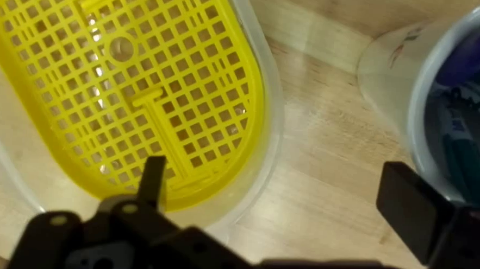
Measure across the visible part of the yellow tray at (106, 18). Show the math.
Real size: about 16.3 cm
Edge pixels: (21, 100), (230, 6)
Apparent size = sqrt((230 - 21)^2 + (100 - 6)^2) = 229 px
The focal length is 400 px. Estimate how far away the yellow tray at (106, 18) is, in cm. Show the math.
Distance = focal length * real size / apparent size = 400 * 16.3 / 229 = 28.5 cm
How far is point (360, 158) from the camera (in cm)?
28.3
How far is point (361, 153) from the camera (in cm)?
28.2
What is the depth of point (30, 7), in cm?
27.9
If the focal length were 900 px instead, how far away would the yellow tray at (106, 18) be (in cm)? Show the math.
Distance = focal length * real size / apparent size = 900 * 16.3 / 229 = 64.1 cm
